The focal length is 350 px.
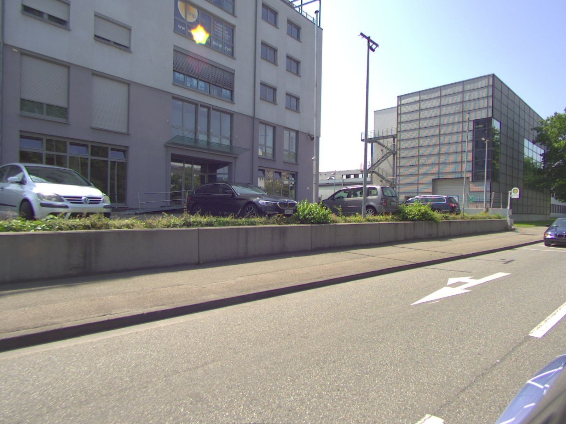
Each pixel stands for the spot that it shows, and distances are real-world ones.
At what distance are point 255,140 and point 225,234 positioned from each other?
58.0 ft

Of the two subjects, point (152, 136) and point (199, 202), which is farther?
point (152, 136)

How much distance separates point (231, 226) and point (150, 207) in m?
11.1

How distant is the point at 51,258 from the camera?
237 inches

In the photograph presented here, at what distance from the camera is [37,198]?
6914 mm

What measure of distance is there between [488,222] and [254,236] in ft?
65.7

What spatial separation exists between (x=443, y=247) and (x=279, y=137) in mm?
16780

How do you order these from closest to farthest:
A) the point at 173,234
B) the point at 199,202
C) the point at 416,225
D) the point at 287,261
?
the point at 173,234 < the point at 287,261 < the point at 199,202 < the point at 416,225

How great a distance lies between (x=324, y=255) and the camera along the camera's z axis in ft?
33.8

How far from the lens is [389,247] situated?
43.2 feet

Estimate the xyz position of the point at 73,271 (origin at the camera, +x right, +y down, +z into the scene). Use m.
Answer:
(-3.88, 1.06, 6.24)

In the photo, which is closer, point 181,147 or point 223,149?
point 181,147

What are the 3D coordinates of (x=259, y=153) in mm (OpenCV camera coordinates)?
(-1924, -4492, 27643)

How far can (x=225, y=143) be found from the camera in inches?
853

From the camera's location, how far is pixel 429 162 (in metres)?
43.8

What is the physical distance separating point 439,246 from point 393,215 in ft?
8.48

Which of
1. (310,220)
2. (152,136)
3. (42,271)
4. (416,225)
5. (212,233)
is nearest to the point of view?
(42,271)

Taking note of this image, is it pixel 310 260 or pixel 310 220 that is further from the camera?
pixel 310 220

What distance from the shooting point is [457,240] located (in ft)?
55.5

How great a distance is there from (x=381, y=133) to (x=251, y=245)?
4868cm

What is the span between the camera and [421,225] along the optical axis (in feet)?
55.3

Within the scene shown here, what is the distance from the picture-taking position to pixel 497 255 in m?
12.9

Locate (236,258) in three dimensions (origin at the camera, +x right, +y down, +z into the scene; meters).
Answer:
(-1.20, 1.14, 9.01)
